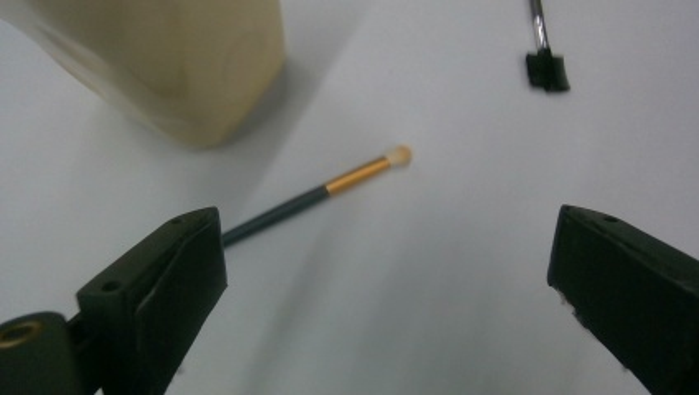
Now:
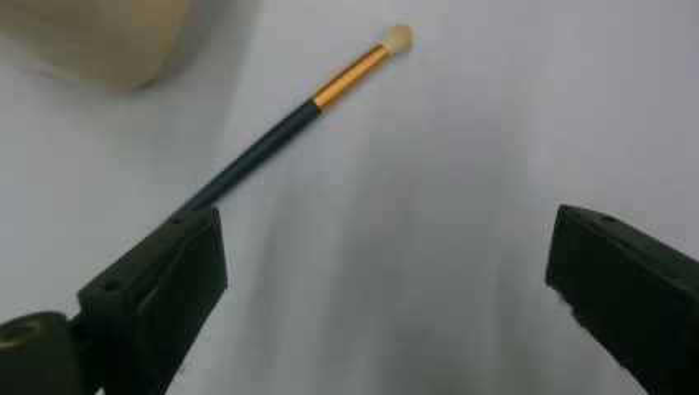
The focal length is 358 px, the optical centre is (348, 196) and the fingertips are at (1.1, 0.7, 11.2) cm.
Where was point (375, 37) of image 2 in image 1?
[383, 150]
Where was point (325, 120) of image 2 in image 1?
[332, 202]
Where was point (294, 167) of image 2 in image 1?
[302, 231]
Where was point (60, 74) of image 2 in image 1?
[153, 129]
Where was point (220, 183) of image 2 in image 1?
[241, 231]
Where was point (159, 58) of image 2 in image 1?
[222, 132]
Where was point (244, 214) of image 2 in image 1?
[254, 259]
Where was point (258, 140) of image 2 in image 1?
[277, 205]
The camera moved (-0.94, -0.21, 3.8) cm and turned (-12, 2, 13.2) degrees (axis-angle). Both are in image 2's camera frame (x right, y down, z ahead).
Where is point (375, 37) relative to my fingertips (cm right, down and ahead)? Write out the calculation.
In image 1: (383, 150)
Lens distortion: small
With the camera's turn undone = (383, 150) rotated by (12, -2, -13.2) degrees = (351, 66)
Shift in y = 66 − 37 = 29 px
Pixels from centre = 66 − 196 = -130 px
Depth = (focal length × move down − pixels from centre × move ahead) / shift = (358 × (-0.21) − (-130) × 3.8) / 29 = (-75.18 − (-494)) / 29 = 418.82 / 29 = 14.4 cm
Right of the camera = (x − centre x) × depth / focal length = (375 − 348) × 14.4 / 358 = 1.1 cm
Down from the camera = (y − centre y) × depth / focal length = (37 − 196) × 14.4 / 358 = -6.4 cm
Offset = (right, down, depth) − fingertips = (1.1, -6.4, 14.4) − (1.1, 0.7, 11.2) = (0.0, -7.1, 3.2) cm
Is that point where the fingertips would close? no
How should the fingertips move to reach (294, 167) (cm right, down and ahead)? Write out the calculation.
In image 1: (302, 231)
Lens distortion: small
With the camera's turn undone = (302, 231) rotated by (12, -2, -13.2) degrees = (290, 167)
Shift in x = 290 − 294 = -4 px, too small to triangulate
Depth by eye ≈ 14.0 cm
Right of the camera = (x − centre x) × depth / focal length = (294 − 348) × 14.0 / 358 = -2.1 cm
Down from the camera = (y − centre y) × depth / focal length = (167 − 196) × 14.0 / 358 = -1.1 cm
Offset = (right, down, depth) − fingertips = (-2.1, -1.1, 14.0) − (1.1, 0.7, 11.2) = (-3.2, -1.8, 2.8) cm
Is that point where the fingertips would close? no
